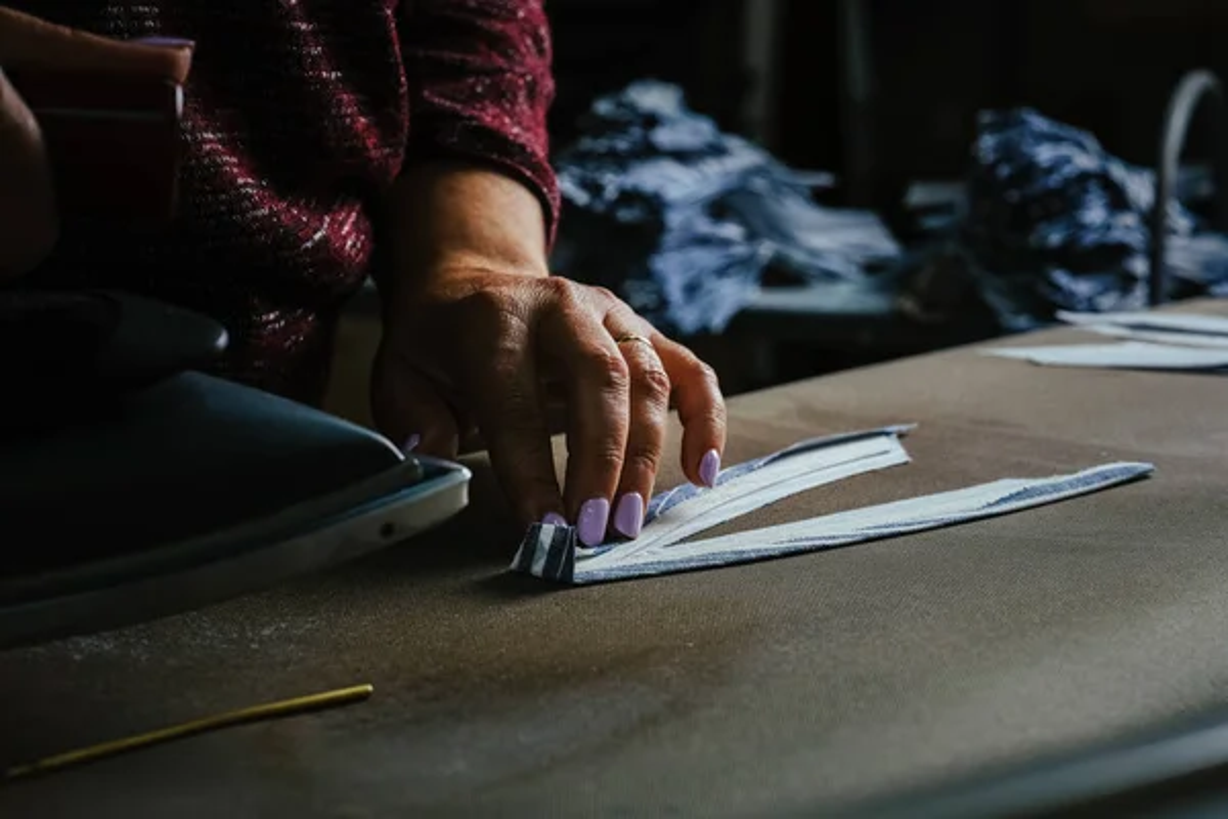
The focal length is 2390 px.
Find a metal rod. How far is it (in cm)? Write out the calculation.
Pixel: (1171, 164)
Endpoints: (1155, 306), (1206, 72)
Apparent size = √((1206 − 1155)² + (306 − 72)²) = 239 px
Real size ≈ 16.9 cm
Distance = focal length × real size ÷ apparent size = 2390 × 16.9 ÷ 239 = 169.0 cm
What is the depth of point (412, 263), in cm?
99.6
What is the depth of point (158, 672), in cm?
70.2
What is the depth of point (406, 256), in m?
1.004
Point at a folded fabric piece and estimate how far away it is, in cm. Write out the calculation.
Pixel: (801, 535)
Endpoints: (512, 566), (1151, 467)
Apparent size = √((1151 − 512)² + (566 − 467)²) = 647 px
Real size ≈ 21.8 cm
Distance = focal length × real size ÷ apparent size = 2390 × 21.8 ÷ 647 = 80.5 cm
